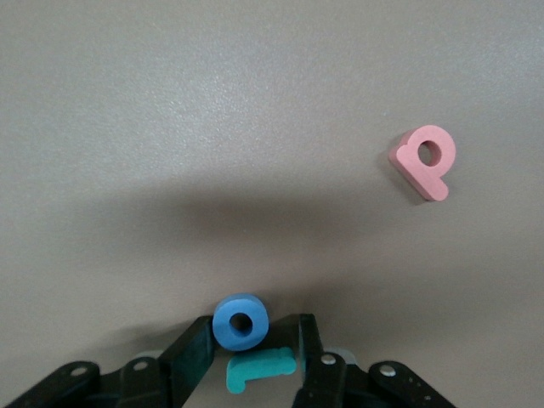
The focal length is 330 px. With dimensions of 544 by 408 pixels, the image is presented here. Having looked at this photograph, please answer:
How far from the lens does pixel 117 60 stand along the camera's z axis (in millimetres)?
134

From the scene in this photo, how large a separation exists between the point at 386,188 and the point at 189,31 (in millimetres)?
109

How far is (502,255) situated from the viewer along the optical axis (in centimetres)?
16.4

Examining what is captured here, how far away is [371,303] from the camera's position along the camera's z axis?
15.9 centimetres

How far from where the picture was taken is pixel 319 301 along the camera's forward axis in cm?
15.6

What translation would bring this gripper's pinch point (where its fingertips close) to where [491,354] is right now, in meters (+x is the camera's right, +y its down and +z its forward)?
(0.123, 0.014, 0.005)

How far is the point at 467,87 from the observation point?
152mm

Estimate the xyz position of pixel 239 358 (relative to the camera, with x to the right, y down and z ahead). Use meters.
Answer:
(-0.016, 0.068, 0.149)

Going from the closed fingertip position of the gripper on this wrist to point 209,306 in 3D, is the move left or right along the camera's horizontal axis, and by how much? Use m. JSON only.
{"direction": "left", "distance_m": 0.019}

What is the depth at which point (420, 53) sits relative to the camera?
0.483ft

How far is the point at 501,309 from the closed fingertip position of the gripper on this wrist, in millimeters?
127

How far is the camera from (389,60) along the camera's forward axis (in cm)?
14.6

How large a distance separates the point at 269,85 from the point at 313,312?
10.5 centimetres

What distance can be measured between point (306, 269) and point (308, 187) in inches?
1.50

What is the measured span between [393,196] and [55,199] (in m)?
0.148

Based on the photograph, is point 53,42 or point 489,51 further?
point 489,51

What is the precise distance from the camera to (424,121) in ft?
0.496

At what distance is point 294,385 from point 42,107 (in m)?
0.166

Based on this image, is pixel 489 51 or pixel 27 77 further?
pixel 489 51

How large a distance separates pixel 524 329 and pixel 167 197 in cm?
19.1

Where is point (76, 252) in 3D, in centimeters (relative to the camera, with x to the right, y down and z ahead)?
(-8.5, 1.9, 14.0)

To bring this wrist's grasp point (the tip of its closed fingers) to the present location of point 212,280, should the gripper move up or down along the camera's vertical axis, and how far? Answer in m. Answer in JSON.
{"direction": "up", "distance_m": 0.030}

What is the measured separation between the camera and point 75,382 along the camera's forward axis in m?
0.101

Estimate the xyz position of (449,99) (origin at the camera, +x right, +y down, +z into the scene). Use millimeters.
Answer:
(81, -50, 151)
